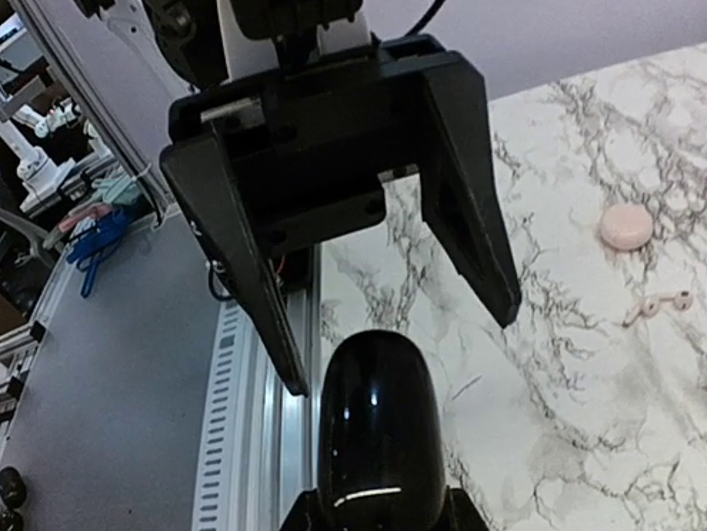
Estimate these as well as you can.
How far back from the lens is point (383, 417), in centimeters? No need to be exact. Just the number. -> 8
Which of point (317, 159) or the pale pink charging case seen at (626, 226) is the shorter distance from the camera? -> point (317, 159)
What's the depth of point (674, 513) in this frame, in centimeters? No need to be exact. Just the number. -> 23
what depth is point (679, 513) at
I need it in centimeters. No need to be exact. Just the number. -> 23
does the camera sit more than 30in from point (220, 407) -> no
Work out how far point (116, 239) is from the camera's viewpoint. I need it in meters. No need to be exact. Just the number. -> 0.77
